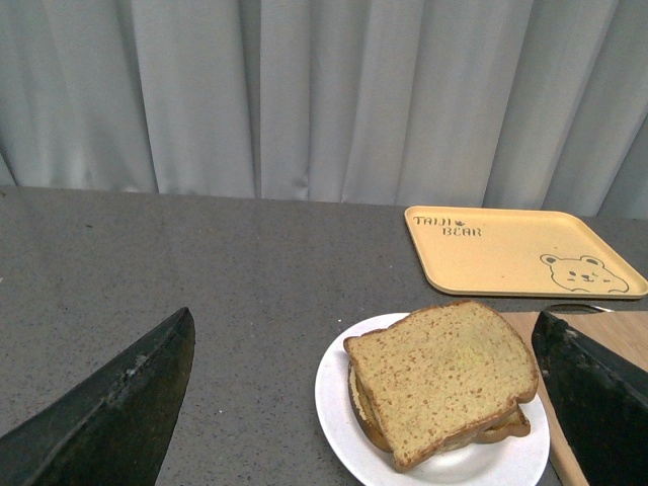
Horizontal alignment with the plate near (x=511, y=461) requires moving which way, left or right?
Right.
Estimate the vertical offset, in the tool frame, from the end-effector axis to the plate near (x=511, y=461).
Down by 237 mm.
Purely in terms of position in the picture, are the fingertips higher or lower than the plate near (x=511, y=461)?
Higher.
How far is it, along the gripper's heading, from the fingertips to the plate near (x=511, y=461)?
111 mm.
